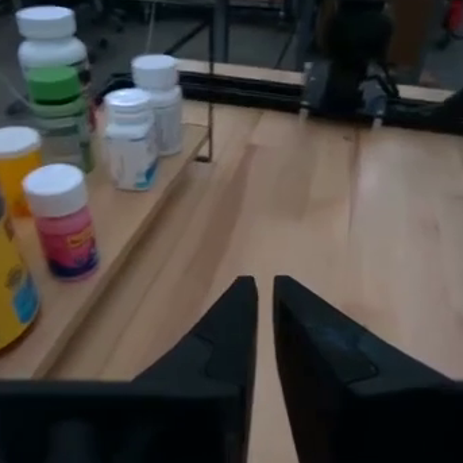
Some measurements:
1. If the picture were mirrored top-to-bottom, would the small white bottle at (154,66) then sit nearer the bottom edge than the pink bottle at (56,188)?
yes
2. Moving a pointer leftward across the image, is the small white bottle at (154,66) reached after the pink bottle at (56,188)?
no
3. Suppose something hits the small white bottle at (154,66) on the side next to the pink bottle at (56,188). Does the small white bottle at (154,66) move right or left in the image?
right
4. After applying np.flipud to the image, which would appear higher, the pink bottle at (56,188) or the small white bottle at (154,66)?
the pink bottle
